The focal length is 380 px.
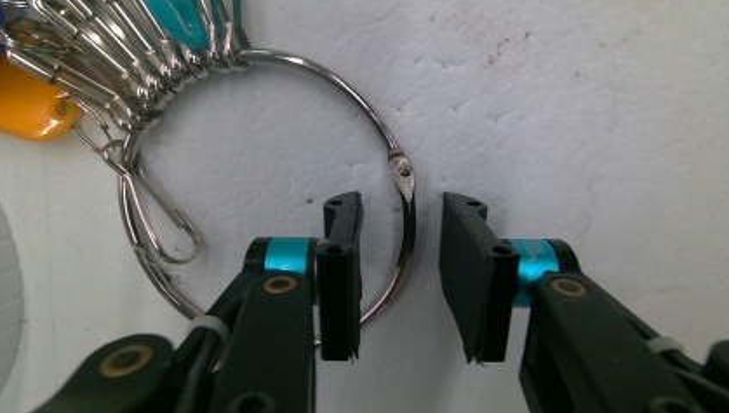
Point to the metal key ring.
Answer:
[406, 183]

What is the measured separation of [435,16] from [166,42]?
0.223 feet

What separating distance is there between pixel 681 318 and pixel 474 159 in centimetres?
7.8

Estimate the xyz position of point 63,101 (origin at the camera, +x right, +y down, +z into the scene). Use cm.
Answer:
(-8.2, -2.8, 10.2)

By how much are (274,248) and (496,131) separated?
0.066 metres

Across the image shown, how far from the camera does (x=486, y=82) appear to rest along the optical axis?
0.324 feet

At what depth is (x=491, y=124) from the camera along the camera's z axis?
0.332 ft

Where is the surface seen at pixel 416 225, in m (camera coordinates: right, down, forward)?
(0.015, 0.006, 0.109)

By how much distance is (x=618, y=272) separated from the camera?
108 millimetres

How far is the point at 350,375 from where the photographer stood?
0.124 metres

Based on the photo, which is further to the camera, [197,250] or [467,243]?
[197,250]

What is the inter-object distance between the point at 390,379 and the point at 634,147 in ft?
0.324

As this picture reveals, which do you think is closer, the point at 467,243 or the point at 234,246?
the point at 467,243

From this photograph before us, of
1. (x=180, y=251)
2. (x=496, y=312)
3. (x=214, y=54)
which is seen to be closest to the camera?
(x=496, y=312)

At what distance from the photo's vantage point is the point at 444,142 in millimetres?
103

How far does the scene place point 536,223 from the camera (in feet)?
0.350

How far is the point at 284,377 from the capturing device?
0.162ft

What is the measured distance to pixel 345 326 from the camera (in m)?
0.070
